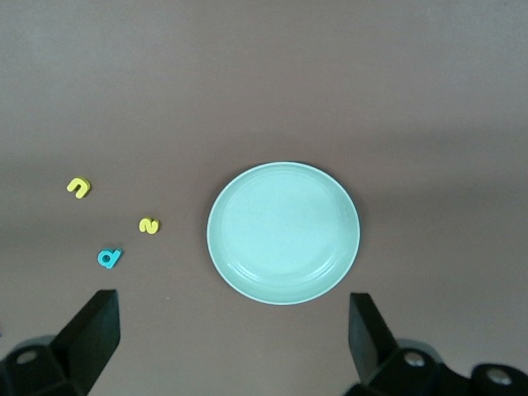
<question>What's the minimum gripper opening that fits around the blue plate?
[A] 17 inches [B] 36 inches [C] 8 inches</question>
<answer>[C] 8 inches</answer>
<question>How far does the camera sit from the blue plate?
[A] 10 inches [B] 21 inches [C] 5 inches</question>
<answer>[B] 21 inches</answer>
